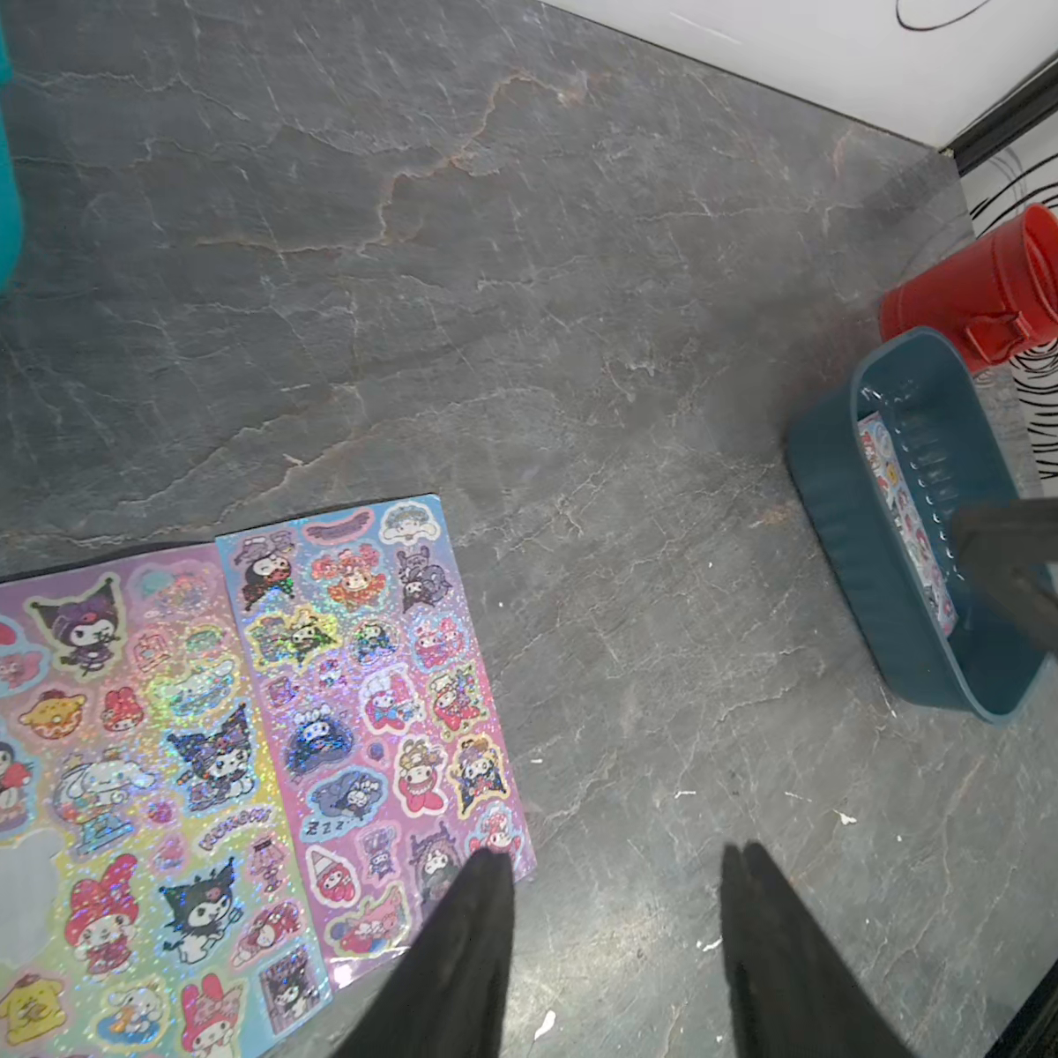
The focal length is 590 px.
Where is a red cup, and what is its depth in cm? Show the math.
Location: (1000, 299)
Edge pixels: (955, 254), (1017, 353)
Size in the image = sqrt((1017 - 955)^2 + (353 - 254)^2) = 117 px
Physical size ≈ 8.6 cm
Depth = focal length * physical size / size in the image = 590 * 8.6 / 117 = 43.4 cm
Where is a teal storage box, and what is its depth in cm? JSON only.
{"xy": [941, 453], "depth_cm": 48.0}
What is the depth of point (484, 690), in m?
0.276
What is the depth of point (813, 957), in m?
0.068
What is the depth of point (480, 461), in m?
0.294
